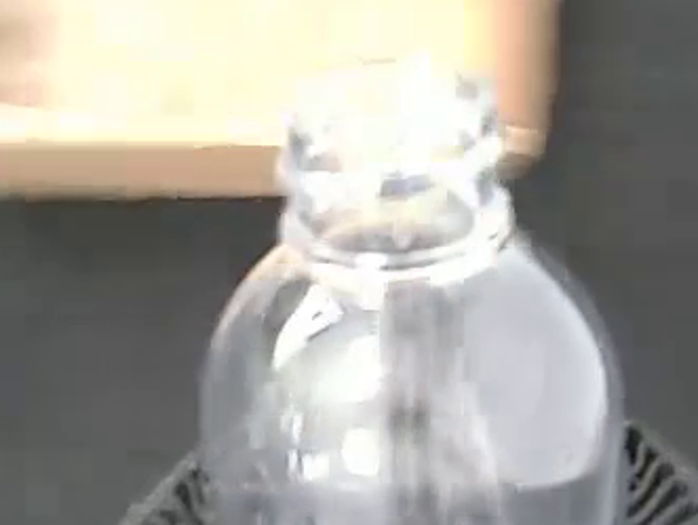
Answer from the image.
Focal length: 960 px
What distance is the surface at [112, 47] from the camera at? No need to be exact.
Approx. 30cm
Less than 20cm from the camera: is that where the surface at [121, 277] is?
Nope
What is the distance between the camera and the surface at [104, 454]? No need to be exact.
Approx. 28cm
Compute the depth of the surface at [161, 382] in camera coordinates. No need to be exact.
Approx. 28cm
